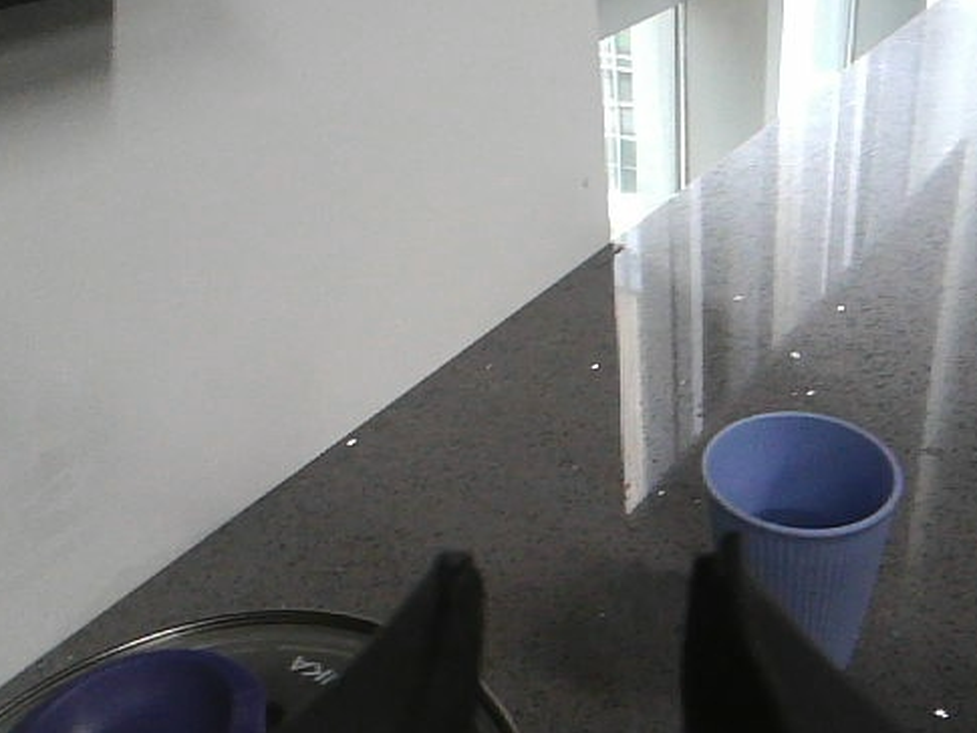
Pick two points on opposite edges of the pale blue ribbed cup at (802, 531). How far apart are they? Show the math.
Real size ~ 7.2 cm
Endpoints: (710, 505), (882, 555)
Apparent size = sqrt((882 - 710)**2 + (555 - 505)**2) = 179 px
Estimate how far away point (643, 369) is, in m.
0.69
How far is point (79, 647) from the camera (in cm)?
49.6
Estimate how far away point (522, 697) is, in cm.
46.1
